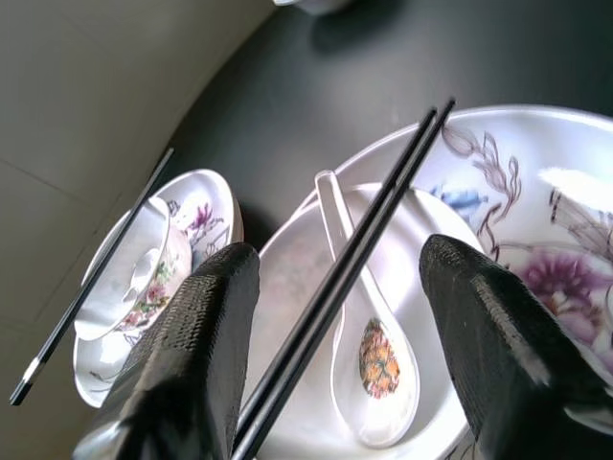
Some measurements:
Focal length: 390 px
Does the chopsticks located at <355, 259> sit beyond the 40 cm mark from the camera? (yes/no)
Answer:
no
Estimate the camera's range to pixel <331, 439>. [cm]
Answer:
About 18.1 cm.
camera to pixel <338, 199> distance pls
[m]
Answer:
Depth: 0.205 m.
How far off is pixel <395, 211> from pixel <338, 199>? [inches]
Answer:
I get 1.2 in.
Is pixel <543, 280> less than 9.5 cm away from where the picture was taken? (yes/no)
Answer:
no
